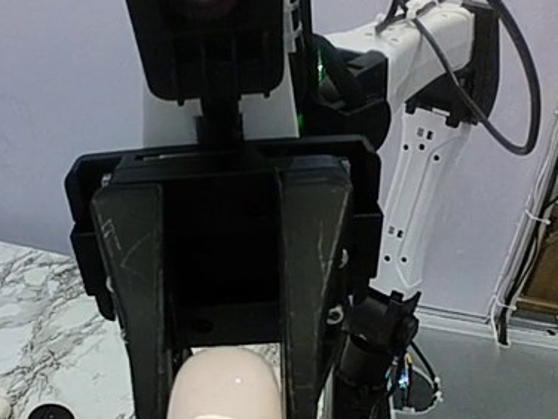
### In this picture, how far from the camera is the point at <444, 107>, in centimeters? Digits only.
46.1

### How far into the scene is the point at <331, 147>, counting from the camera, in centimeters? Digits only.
17.0

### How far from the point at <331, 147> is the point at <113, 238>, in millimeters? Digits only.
80

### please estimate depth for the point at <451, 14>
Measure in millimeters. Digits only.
384

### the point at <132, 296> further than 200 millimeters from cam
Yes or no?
No

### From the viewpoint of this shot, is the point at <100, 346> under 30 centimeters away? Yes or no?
No

